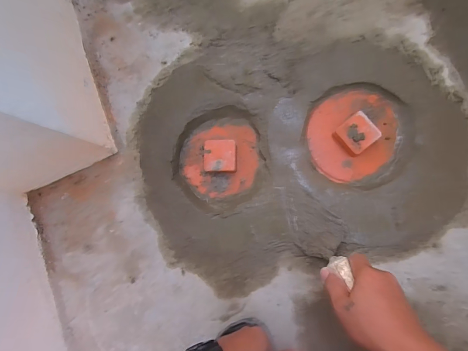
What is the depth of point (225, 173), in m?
0.540
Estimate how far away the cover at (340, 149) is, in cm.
52.1
